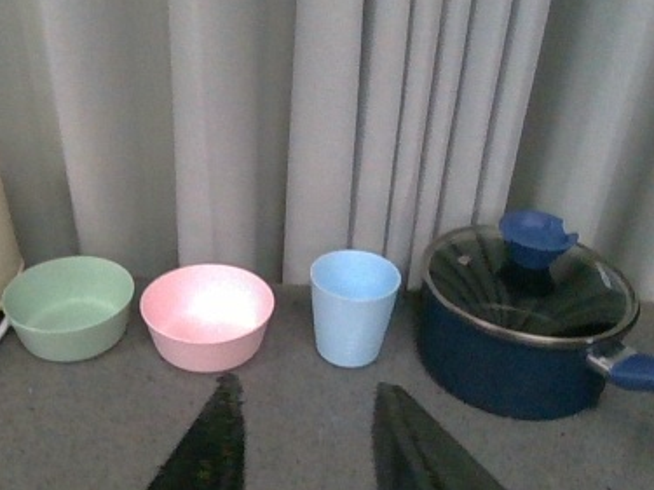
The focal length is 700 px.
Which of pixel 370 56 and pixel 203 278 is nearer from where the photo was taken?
pixel 370 56

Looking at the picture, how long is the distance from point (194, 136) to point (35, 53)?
6.50 inches

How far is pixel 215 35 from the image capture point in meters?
0.57

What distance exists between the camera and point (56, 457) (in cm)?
49.3

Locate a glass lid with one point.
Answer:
[527,321]

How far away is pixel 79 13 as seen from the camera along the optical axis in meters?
0.56

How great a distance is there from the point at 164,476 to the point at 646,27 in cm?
60.5

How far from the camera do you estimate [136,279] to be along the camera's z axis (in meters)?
0.71

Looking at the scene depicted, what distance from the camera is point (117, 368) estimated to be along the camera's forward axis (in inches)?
22.95

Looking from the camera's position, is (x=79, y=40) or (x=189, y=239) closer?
(x=79, y=40)

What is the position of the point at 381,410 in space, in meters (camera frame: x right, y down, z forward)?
(0.007, 0.022, 0.095)

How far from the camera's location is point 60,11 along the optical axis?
55.4 centimetres

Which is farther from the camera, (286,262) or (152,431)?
(286,262)

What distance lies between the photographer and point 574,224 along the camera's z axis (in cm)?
68.8

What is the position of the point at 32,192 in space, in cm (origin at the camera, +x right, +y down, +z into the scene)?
(-30.3, -5.4, 68.4)

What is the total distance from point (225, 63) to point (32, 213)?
275 millimetres

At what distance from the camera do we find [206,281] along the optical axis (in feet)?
2.14

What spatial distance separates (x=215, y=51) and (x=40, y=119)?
0.20m
